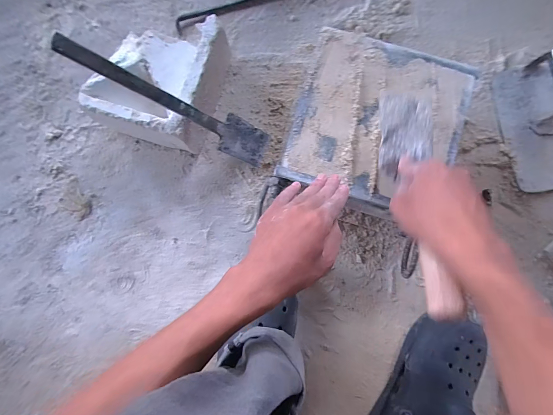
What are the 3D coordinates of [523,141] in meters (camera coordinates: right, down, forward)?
(0.445, -0.119, 0.548)

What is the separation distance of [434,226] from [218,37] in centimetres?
42.2

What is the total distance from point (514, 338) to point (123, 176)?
1.886 feet

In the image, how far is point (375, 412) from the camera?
0.493 meters

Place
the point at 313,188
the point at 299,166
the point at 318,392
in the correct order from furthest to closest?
the point at 318,392 → the point at 299,166 → the point at 313,188

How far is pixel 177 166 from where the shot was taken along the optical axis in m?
0.542

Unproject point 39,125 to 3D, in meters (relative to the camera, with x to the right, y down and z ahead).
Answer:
(-0.447, -0.156, 0.575)

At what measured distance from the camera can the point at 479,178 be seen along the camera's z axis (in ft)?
1.803

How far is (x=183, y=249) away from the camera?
1.741 ft

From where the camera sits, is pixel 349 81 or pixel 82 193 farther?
pixel 82 193

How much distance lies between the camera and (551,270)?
0.546 m

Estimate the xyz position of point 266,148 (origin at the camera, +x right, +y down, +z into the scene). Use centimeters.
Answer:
(-1.8, -10.6, 54.4)

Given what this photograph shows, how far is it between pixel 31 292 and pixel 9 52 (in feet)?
1.525

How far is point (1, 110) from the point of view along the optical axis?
57.3 cm

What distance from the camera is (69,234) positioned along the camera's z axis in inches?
21.10

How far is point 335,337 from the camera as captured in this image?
20.11 inches

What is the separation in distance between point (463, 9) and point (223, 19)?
0.451 meters

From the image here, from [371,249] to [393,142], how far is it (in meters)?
0.221

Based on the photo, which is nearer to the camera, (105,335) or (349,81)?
(349,81)

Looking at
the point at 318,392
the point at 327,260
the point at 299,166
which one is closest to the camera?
the point at 327,260

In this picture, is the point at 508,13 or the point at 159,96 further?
the point at 508,13

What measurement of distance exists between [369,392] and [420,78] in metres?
0.500

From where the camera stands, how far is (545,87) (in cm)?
54.4
